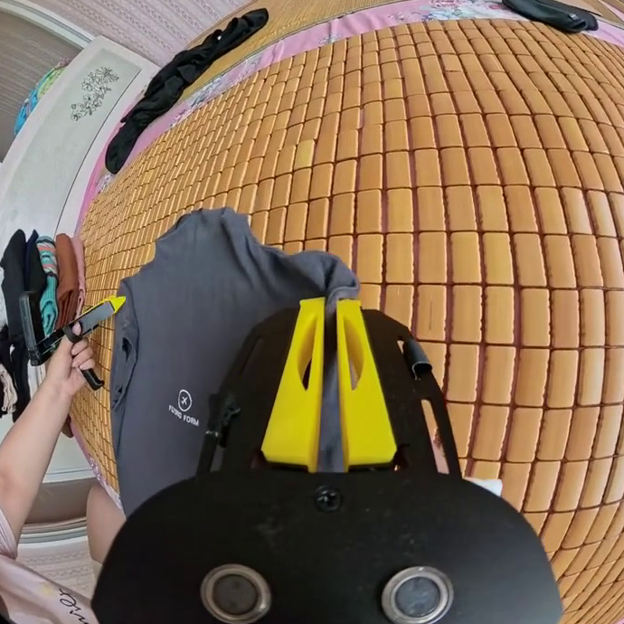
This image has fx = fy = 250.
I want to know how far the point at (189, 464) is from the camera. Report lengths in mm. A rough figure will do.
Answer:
260 millimeters
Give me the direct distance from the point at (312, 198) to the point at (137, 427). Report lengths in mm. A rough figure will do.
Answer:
402 millimeters
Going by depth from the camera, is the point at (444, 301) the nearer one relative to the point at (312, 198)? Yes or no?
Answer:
yes
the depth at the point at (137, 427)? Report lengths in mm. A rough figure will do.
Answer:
318 millimeters
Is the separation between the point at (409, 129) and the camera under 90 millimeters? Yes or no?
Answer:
no
